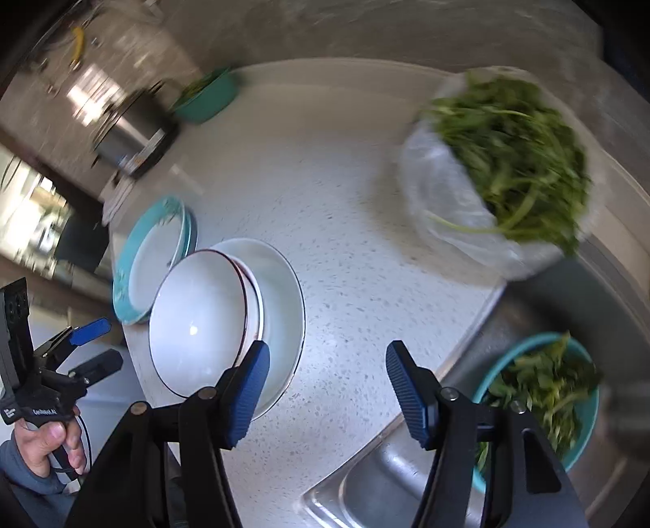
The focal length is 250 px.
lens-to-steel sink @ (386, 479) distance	28 centimetres.
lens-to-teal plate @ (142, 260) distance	33 centimetres.
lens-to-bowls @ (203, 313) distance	18 centimetres.
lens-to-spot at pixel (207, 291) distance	18 centimetres.
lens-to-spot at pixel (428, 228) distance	17 centimetres.
